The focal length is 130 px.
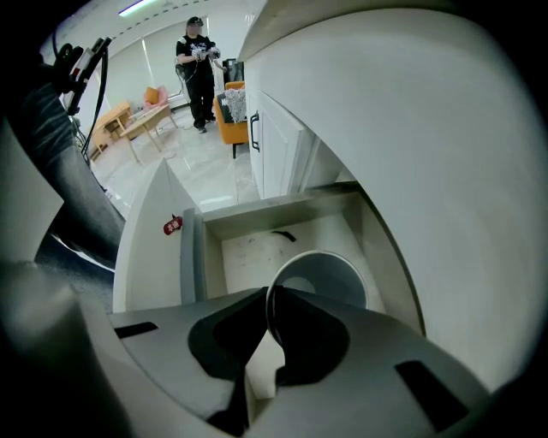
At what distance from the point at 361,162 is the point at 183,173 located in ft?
4.609

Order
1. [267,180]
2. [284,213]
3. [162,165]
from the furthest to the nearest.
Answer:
[267,180] → [284,213] → [162,165]

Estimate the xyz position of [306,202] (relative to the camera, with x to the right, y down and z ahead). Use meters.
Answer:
(0.041, -0.027, 0.159)

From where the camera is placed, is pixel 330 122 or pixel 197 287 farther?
pixel 197 287

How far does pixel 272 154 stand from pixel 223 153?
119.0 cm

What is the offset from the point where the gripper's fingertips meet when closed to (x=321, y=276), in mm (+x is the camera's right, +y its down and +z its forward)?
(56, 2, 16)

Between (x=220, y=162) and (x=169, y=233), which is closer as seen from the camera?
(x=169, y=233)

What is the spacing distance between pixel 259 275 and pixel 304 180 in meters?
0.145

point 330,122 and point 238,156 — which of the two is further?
point 238,156

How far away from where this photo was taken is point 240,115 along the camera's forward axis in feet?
2.522

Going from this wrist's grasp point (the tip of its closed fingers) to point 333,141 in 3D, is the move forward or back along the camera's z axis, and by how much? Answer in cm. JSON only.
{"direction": "back", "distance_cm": 3.4}

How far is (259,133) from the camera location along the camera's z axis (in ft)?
1.076

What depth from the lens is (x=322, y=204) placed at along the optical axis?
171 millimetres

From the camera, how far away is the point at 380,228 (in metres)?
0.140

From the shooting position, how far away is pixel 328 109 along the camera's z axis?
2.48 inches

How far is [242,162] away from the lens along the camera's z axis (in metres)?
1.081

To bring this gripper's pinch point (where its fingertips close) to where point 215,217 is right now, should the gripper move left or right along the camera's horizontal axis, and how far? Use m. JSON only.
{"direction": "left", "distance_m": 0.061}

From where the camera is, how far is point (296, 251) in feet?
0.602

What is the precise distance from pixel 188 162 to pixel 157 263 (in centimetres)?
145.2

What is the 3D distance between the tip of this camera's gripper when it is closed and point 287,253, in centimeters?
8.1

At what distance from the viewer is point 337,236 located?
193 mm

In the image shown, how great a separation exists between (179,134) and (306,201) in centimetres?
235.2

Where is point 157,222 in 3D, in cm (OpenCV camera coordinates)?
(-8.8, -0.1, 7.8)

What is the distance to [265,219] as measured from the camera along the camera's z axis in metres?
0.169

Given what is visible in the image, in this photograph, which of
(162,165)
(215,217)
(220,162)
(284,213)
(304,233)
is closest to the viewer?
(162,165)

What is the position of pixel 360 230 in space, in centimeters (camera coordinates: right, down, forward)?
(13.5, 1.1, 17.9)

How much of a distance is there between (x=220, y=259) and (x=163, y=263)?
92mm
